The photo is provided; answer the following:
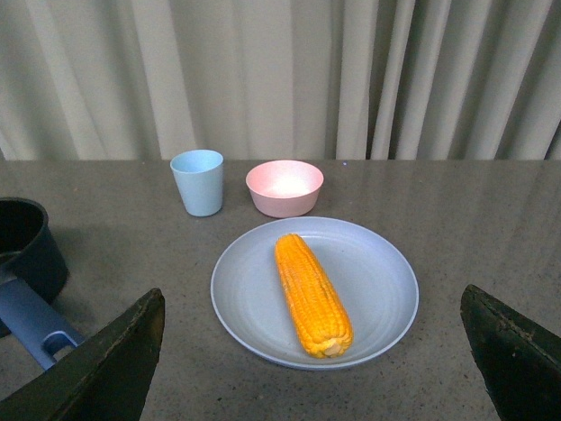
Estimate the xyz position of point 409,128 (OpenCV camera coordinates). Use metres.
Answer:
(0.247, -0.157, 0.686)

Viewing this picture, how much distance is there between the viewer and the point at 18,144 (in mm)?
733

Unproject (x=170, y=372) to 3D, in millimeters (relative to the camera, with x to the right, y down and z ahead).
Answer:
(-103, 152, 332)

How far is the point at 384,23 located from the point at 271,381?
0.565 metres

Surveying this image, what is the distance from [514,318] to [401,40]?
60.7 cm

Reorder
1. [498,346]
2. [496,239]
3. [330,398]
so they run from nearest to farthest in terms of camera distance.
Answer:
[498,346]
[330,398]
[496,239]

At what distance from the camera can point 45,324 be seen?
0.273 metres

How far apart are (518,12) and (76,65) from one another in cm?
75.2

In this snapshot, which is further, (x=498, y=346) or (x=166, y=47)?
(x=166, y=47)

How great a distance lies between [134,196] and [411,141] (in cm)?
52.5

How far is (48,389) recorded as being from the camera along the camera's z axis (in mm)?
63

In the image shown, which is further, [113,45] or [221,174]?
[113,45]

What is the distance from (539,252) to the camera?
47.7 cm

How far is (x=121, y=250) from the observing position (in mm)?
492

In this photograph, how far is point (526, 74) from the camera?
63.7cm

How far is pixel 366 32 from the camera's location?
58.0 cm

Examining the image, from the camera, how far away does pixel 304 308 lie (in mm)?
347

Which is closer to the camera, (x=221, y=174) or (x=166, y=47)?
(x=221, y=174)

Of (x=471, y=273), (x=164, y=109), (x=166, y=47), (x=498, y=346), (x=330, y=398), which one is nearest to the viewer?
(x=498, y=346)

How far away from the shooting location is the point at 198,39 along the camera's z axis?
629 millimetres

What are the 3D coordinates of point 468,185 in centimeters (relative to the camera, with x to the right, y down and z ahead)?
(33.8, -4.5, 63.9)

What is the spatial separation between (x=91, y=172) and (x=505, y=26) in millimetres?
798

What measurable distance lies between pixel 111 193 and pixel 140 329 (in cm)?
60.7
